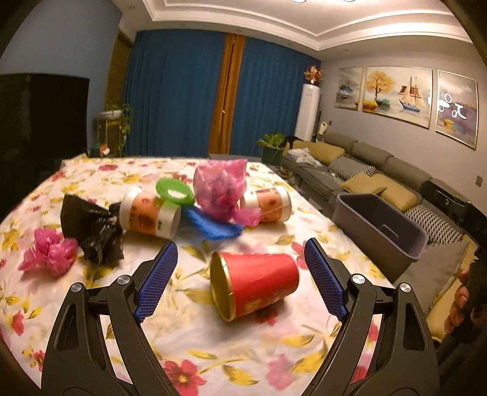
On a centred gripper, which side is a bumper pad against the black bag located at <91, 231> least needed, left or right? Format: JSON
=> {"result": "right"}
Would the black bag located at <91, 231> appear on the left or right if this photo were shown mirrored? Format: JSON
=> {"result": "right"}
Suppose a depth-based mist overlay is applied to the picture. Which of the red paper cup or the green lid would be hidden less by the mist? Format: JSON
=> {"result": "the red paper cup"}
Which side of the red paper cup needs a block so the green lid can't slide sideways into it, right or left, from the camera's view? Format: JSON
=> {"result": "left"}
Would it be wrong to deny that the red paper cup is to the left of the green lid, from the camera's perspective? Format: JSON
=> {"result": "no"}
